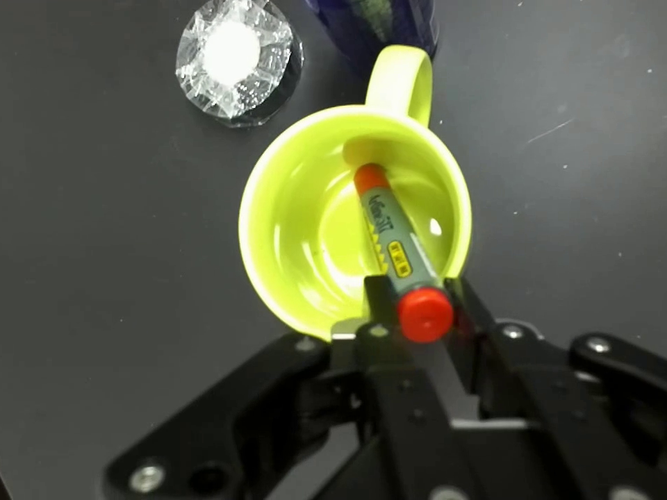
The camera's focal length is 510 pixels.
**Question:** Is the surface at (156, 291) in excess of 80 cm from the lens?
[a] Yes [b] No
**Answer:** b

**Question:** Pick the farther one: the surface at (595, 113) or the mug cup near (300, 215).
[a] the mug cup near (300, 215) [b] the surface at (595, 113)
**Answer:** b

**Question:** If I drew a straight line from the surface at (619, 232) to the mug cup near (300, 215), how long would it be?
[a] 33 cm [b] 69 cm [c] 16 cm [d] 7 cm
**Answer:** c

